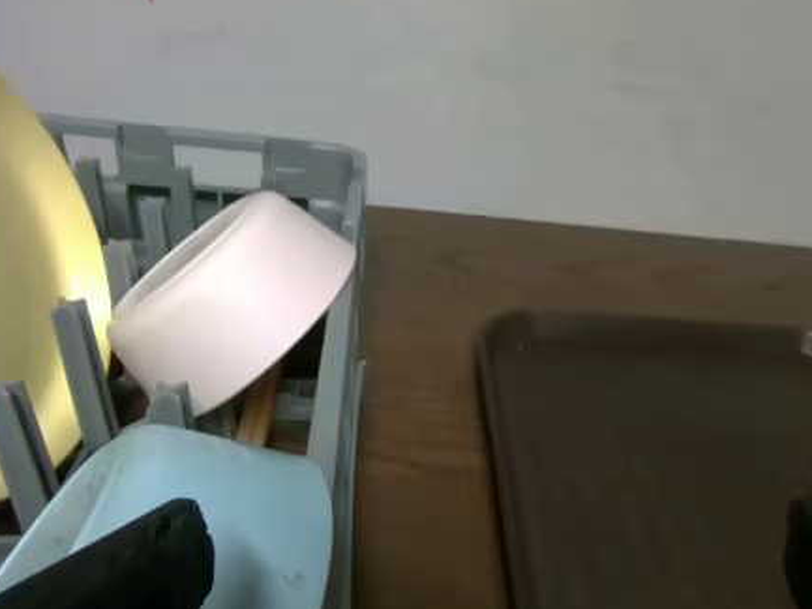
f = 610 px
TCP to the black tray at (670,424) along tool axis: 23.6 centimeters
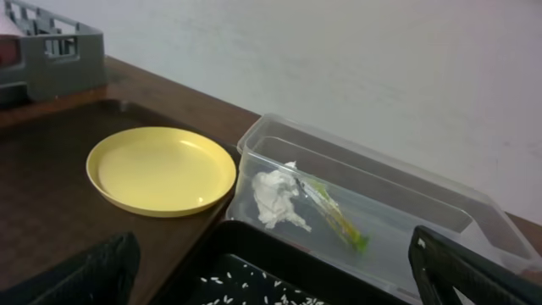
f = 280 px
TCP to the black tray at (238,246) along tool axis: 14.9 centimeters
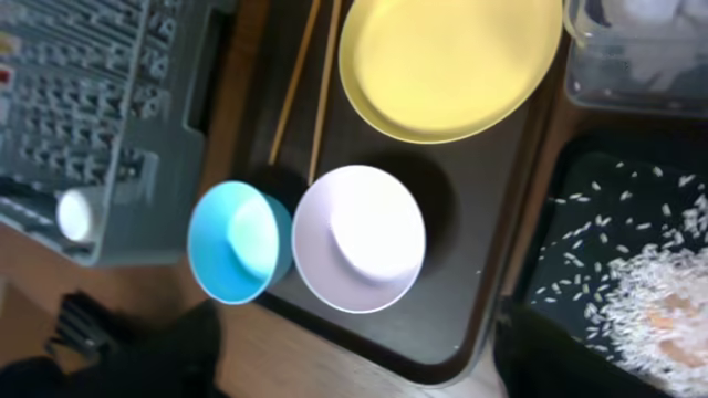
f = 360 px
TCP to the blue bowl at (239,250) along tool axis: 26.9 centimeters
